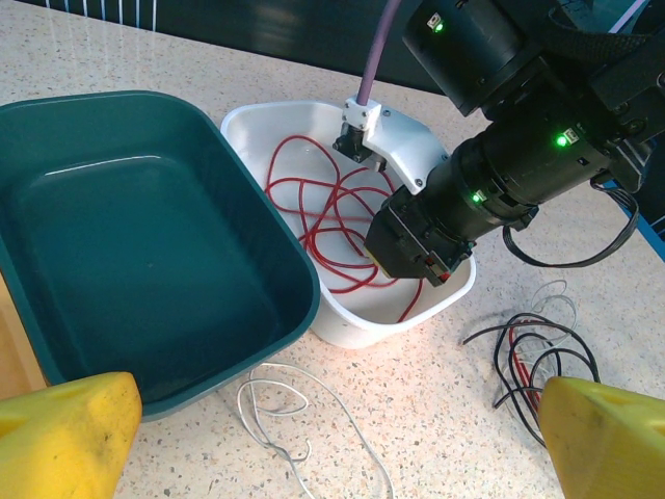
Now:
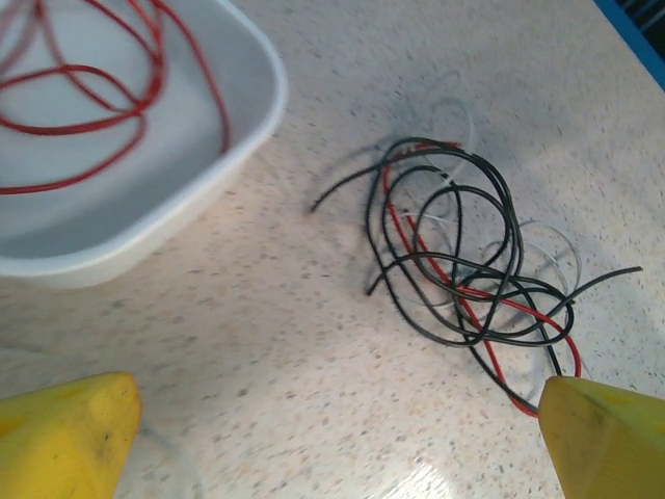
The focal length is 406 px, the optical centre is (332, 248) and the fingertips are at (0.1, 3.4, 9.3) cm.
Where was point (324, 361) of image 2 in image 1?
[465, 441]
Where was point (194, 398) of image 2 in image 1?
[390, 436]
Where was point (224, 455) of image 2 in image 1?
[404, 479]
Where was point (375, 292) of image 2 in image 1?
[499, 407]
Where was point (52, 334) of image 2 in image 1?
[322, 370]
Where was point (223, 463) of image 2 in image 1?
[403, 483]
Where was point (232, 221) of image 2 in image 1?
[416, 336]
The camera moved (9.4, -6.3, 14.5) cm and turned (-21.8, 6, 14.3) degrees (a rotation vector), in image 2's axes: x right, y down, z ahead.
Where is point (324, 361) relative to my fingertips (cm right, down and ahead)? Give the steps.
Match in image 1: (465, 441)
Lens distortion: small
Corrected for the turn = (465, 441) rotated by (21.8, -6, -14.3) degrees = (431, 244)
Shift in y = 244 - 361 = -117 px
Pixels from centre = 244 - 248 = -4 px
Depth = (focal length × move down - pixels from centre × move ahead) / shift = (406 × (-6.3) - (-4) × 14.5) / (-117) = (-2557.8 - (-58)) / (-117) = -2499.8 / (-117) = 21.4 cm
Right of the camera = (x - centre x) × depth / focal length = (324 - 332) × 21.4 / 406 = -0.4 cm
Down from the camera = (y - centre y) × depth / focal length = (361 - 248) × 21.4 / 406 = 6.0 cm
Offset = (right, down, depth) - fingertips = (-0.4, 6.0, 21.4) - (0.1, 3.4, 9.3) = (-0.5, 2.6, 12.1) cm
If I closed now, would that point be between the fingertips? no
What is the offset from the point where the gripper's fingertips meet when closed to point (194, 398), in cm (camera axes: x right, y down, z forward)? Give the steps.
Match in image 1: (390, 436)
Lens distortion: small
Corrected for the turn = (390, 436) rotated by (21.8, -6, -14.3) degrees = (366, 257)
Shift in x = 366 - 194 = 172 px
Pixels from centre = 366 - 332 = 34 px
Depth = (focal length × move right - pixels from centre × move ahead) / shift = (406 × 9.4 - 34 × 14.5) / 172 = (3816.4 - 493) / 172 = 3323.4 / 172 = 19.3 cm
Right of the camera = (x - centre x) × depth / focal length = (194 - 332) × 19.3 / 406 = -6.6 cm
Down from the camera = (y - centre y) × depth / focal length = (398 - 248) × 19.3 / 406 = 7.1 cm
Offset = (right, down, depth) - fingertips = (-6.6, 7.1, 19.3) - (0.1, 3.4, 9.3) = (-6.7, 3.7, 10.0) cm
If I closed now, would that point be between the fingertips? no
